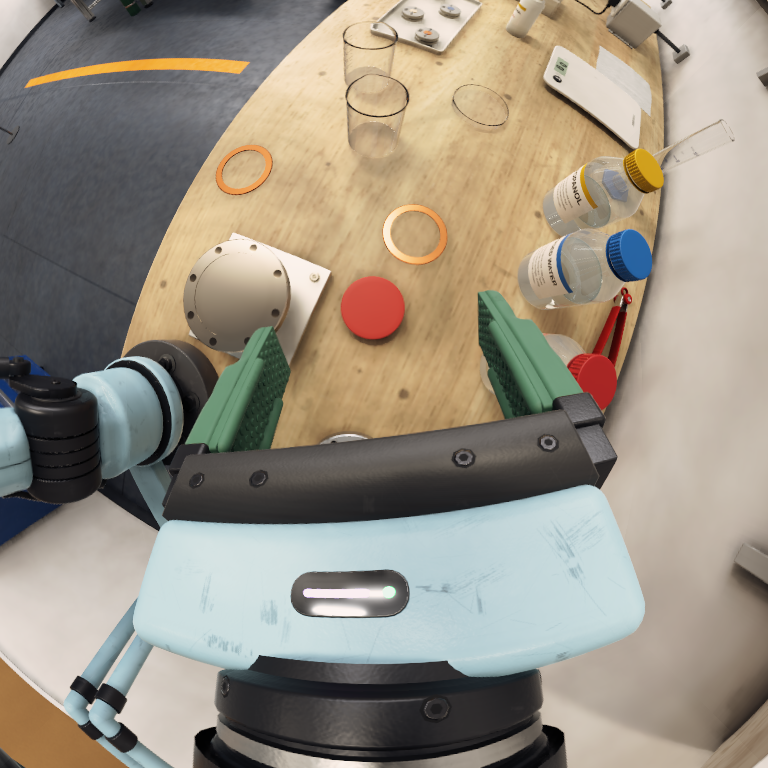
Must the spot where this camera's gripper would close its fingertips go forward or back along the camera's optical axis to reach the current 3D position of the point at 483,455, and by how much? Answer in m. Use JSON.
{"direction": "back", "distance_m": 0.091}

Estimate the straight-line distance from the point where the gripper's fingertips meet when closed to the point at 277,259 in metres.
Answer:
0.191

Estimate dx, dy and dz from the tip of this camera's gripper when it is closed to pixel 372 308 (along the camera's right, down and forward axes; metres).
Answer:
(-0.010, -0.063, 0.218)

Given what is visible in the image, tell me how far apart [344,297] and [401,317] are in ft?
0.229

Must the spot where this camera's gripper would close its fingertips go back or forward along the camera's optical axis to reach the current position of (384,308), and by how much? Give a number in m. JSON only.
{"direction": "forward", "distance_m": 0.219}

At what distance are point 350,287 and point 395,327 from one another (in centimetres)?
7.0

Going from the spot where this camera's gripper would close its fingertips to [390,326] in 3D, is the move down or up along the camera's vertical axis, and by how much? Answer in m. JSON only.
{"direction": "up", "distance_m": 0.042}

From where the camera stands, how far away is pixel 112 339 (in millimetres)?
1175

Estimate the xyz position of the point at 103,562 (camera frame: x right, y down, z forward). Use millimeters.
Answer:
(-1155, 735, 853)

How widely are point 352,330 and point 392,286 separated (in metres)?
0.069

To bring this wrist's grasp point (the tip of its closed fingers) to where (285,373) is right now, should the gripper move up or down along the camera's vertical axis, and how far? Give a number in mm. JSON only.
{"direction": "down", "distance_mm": 19}

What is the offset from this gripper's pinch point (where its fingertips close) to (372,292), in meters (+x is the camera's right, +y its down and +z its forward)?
(-0.010, -0.081, 0.216)

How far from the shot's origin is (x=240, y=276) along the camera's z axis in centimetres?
28.6

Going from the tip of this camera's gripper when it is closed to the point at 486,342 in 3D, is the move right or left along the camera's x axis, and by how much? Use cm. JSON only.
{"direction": "right", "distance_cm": 4.8}

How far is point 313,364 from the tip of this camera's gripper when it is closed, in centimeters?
25.0

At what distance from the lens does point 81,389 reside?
196mm

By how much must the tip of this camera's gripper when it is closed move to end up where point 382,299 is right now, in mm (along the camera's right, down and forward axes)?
(1, -73, 218)

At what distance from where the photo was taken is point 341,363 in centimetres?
39.1

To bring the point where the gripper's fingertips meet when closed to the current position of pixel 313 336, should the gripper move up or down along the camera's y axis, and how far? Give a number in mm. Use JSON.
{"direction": "up", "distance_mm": 33}

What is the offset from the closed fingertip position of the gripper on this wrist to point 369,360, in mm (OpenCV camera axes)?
(-14, -4, 242)
